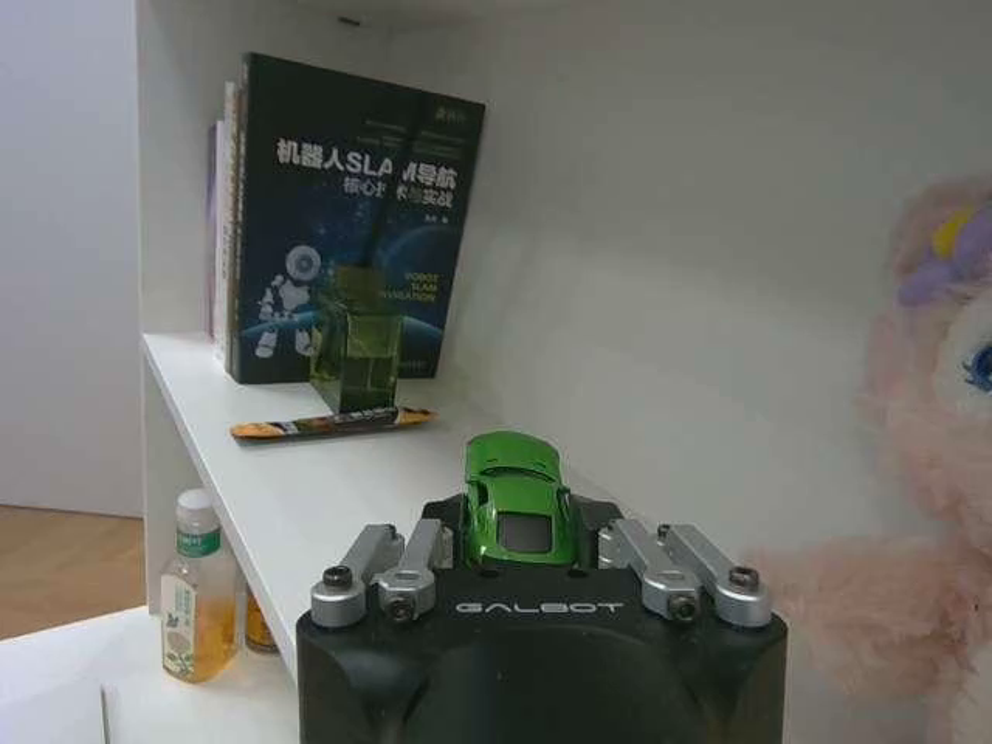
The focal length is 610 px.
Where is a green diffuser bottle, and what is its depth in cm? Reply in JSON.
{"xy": [357, 334], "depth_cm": 45.7}
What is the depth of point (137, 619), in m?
0.70
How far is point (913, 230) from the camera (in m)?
0.25
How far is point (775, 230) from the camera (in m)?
0.31
